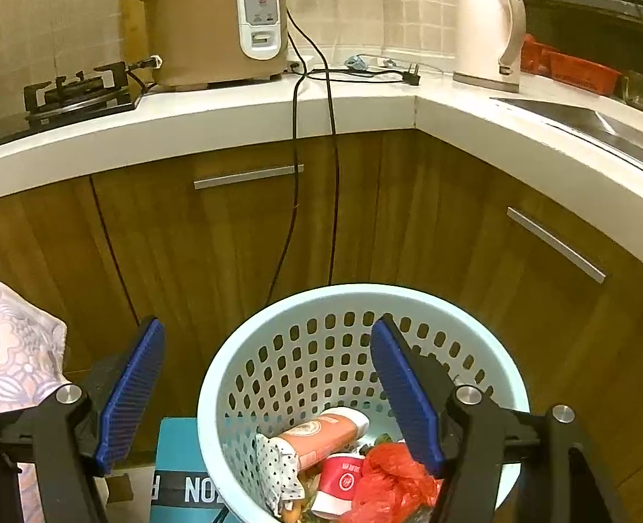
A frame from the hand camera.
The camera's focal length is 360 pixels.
- Nearer to camera: the red plastic bag located at (382, 491), or the point at (378, 414)?
1) the red plastic bag located at (382, 491)
2) the point at (378, 414)
- 1) the red plastic bag located at (382, 491)
- I'd like the distance from the camera to the white L-shaped counter located at (214, 114).
1) 6 centimeters
2) 36 centimeters
3) 20 centimeters
4) 11 centimeters
- 2) 36 centimeters
- Tell me how far into the scene the light blue perforated basket located at (216, 416) sits, measured from the camera.
1) 24 centimeters
2) 43 centimeters
3) 13 centimeters
4) 8 centimeters
- 1) 24 centimeters
